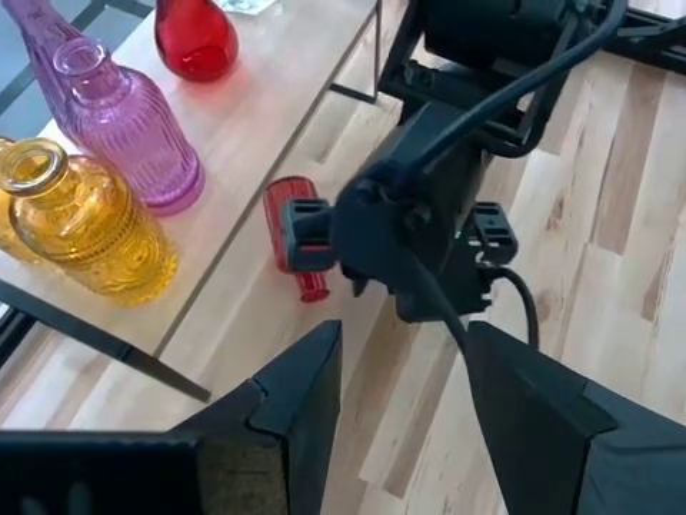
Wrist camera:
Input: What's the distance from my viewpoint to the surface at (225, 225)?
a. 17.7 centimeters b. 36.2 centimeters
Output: b. 36.2 centimeters
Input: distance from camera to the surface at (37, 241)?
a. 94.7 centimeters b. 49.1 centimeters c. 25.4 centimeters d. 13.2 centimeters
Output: c. 25.4 centimeters
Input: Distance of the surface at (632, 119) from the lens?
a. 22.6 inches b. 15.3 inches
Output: a. 22.6 inches
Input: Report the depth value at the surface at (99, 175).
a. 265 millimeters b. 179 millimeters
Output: a. 265 millimeters
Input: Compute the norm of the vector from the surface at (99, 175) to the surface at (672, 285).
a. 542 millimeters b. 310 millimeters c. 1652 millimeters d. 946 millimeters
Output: a. 542 millimeters
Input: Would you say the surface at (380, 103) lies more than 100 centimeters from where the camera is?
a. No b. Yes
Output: a. No
